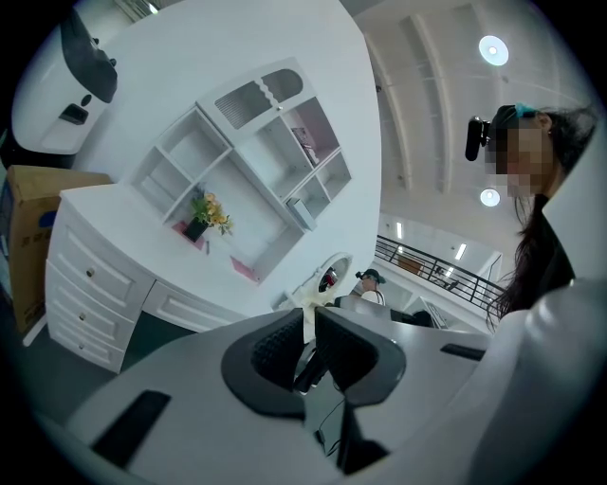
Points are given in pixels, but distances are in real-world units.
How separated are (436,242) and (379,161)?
5.04 meters

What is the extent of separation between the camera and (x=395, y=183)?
17.375ft

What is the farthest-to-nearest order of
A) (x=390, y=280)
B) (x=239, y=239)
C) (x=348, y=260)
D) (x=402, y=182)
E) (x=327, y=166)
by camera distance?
(x=402, y=182), (x=390, y=280), (x=348, y=260), (x=327, y=166), (x=239, y=239)

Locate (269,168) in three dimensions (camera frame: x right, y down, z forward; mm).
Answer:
(-266, -548, 1000)

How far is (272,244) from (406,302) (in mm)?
4586

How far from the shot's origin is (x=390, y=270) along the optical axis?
4.07 meters

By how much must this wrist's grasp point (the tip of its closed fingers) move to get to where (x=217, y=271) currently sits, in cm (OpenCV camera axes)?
(-47.2, 11.1, 57.5)

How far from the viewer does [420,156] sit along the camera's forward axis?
3.85 metres

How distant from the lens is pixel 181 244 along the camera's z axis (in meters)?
0.57

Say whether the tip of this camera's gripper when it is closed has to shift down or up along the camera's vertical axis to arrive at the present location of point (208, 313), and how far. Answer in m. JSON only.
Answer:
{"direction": "down", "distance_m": 0.220}

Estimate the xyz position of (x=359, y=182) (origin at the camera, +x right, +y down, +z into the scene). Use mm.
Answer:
(683, -728, 1656)

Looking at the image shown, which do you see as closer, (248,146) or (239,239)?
(248,146)

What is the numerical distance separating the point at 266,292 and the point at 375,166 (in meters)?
2.11

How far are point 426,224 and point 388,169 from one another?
270.4 centimetres

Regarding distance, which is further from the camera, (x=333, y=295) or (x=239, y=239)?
(x=333, y=295)

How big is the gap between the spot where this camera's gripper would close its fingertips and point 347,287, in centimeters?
247.1

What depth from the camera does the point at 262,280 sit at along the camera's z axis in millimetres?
1015

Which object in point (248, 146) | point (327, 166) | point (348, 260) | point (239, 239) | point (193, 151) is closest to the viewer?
point (193, 151)

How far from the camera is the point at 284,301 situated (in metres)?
1.57

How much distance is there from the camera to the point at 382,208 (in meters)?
5.97

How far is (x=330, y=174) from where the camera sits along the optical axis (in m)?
1.32

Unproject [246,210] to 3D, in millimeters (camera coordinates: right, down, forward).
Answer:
(-440, -222, 1014)

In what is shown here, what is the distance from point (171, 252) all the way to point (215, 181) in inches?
22.53

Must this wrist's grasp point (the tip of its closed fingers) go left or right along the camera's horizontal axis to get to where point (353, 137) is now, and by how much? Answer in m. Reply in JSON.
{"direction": "right", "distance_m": 0.523}

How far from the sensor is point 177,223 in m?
0.70

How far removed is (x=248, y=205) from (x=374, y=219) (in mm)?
1939

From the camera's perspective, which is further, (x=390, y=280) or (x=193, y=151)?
(x=390, y=280)
